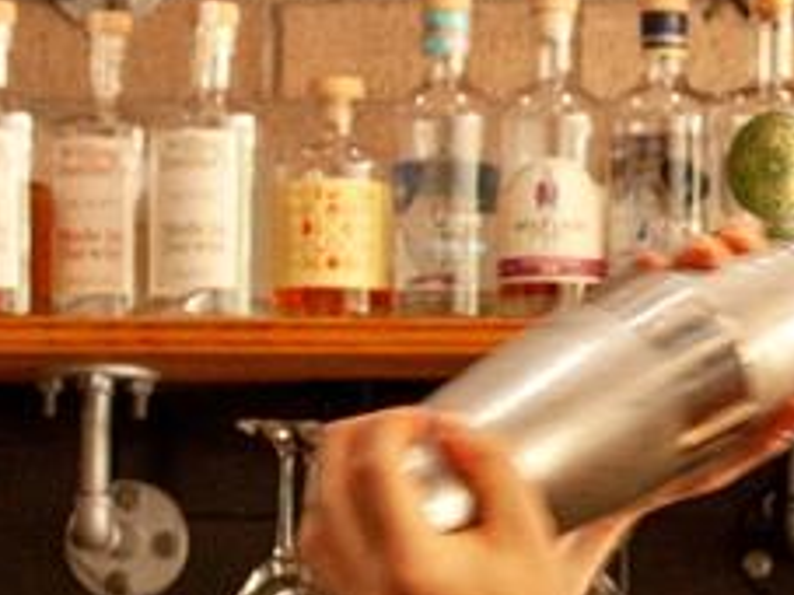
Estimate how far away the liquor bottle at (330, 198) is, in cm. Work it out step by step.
Edges: (331, 76), (330, 318)
True size ≈ 19.5 cm
Size in pixels = √((331 − 330)² + (318 − 76)²) = 242 px
Focal length ≈ 3570 px
Distance from the camera = focal length × true size / size in pixels = 3570 × 19.5 / 242 = 287.7 cm
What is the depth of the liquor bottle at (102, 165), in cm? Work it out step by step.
Edges: (94, 12), (94, 318)
True size ≈ 24.8 cm
Size in pixels = 318 − 12 = 306 px
Distance from the camera = focal length × true size / size in pixels = 3570 × 24.8 / 306 = 289.3 cm
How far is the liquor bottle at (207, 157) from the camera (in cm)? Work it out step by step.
Edges: (201, 1), (201, 318)
True size ≈ 25.6 cm
Size in pixels = 318 − 1 = 317 px
Distance from the camera = focal length × true size / size in pixels = 3570 × 25.6 / 317 = 288.3 cm
